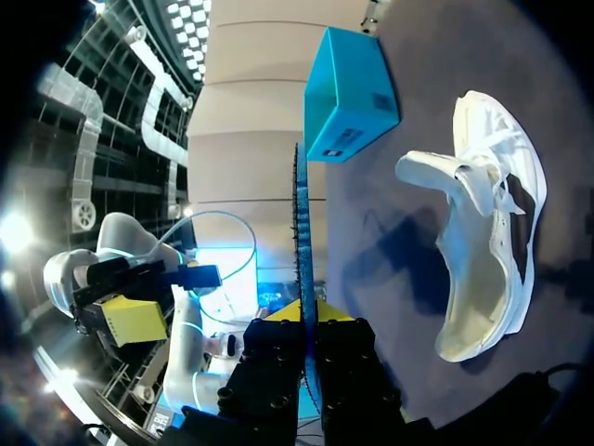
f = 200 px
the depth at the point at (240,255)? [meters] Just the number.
1.829

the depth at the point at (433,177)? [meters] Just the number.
0.116

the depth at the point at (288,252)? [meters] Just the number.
2.034

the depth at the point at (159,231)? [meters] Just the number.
5.081

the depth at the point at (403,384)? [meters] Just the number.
0.302

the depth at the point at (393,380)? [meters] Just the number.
0.339

